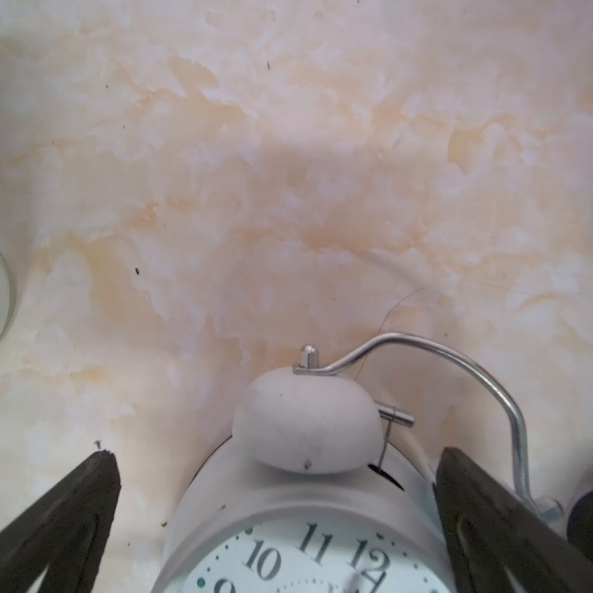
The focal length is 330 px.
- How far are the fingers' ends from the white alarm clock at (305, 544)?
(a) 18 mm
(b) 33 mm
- a
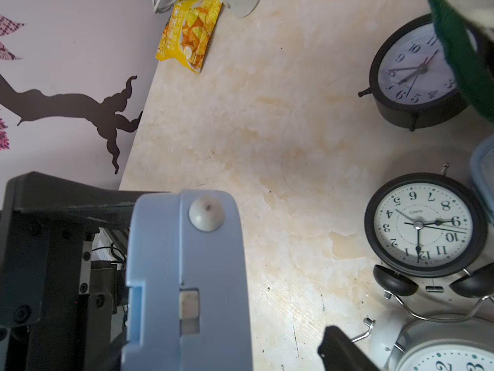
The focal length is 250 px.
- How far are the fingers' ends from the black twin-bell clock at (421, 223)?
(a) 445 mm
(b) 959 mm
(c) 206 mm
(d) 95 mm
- c
